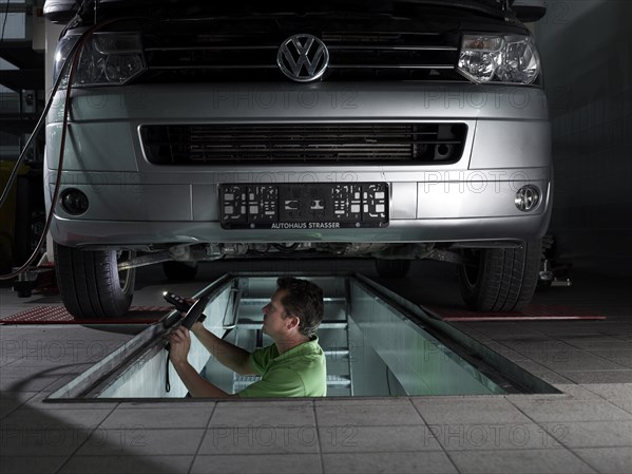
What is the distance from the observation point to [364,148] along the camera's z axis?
2.29 m

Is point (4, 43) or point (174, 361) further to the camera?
point (4, 43)

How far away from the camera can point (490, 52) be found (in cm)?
234

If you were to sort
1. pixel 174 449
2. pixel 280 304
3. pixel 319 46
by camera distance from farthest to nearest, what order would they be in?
1. pixel 280 304
2. pixel 319 46
3. pixel 174 449

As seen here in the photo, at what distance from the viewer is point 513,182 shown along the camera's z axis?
91.7 inches

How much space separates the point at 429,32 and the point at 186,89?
33.7 inches

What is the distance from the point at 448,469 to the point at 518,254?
191cm

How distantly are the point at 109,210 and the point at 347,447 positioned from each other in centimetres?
123

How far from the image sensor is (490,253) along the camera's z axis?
319cm

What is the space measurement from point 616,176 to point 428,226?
16.5 feet

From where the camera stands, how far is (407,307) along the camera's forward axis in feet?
13.4

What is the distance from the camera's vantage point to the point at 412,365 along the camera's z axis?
11.9 feet

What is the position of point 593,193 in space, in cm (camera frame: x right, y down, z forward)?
(299, -47, 706)

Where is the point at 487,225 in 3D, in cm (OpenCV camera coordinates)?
(61, -4, 233)

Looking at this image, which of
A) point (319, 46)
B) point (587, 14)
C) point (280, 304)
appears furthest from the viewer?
point (587, 14)

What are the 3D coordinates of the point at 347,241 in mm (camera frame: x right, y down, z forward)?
(113, 15, 2338)

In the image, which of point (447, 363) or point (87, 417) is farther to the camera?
point (447, 363)

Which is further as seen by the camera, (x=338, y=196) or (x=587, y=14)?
(x=587, y=14)

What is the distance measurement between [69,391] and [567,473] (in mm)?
1492

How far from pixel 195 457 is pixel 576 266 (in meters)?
6.74

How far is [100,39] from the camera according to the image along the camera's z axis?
228 cm

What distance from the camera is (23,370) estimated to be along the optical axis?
92.7 inches

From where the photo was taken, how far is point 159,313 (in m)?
3.69
